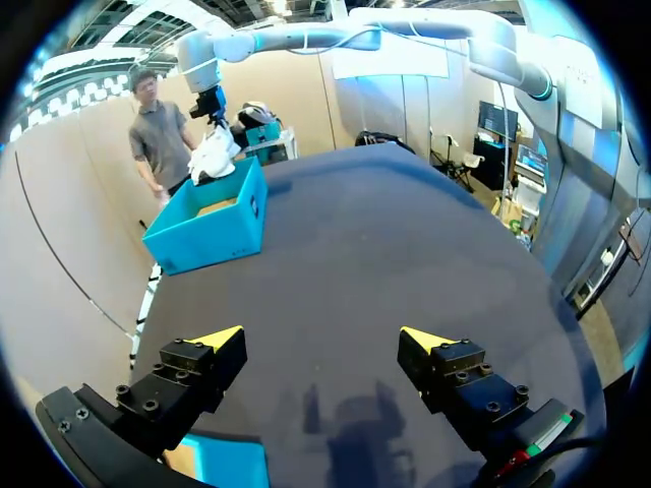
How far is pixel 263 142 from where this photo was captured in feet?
5.795

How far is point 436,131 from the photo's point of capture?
1893 millimetres

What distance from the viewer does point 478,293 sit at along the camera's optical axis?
0.320 m

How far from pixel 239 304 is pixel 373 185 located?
0.530 metres

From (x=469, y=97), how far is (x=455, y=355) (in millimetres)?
2823

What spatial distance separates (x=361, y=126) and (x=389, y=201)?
192.7 centimetres

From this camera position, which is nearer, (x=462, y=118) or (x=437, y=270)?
(x=437, y=270)

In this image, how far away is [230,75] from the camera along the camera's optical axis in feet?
5.312

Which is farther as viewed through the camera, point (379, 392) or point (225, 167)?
point (225, 167)

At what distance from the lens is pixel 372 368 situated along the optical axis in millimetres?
272

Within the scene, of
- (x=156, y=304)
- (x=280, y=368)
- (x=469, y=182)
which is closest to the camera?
(x=280, y=368)

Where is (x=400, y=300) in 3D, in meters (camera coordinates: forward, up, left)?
(0.349, -0.088, -0.133)

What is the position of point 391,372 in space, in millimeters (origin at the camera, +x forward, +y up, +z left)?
(261, -176, -97)

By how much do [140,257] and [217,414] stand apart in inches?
78.74

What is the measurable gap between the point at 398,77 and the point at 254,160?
6.503ft

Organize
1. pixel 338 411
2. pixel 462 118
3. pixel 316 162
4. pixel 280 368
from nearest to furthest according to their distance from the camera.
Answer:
pixel 338 411 → pixel 280 368 → pixel 316 162 → pixel 462 118

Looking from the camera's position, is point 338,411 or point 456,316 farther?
point 456,316

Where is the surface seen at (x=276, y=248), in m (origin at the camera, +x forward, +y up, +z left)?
(0.506, 0.002, 0.113)

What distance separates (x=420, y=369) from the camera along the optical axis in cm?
8.1

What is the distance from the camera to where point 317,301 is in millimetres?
378

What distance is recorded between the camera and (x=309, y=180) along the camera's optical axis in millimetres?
765

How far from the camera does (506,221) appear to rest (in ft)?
4.543

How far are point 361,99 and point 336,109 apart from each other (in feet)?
1.009
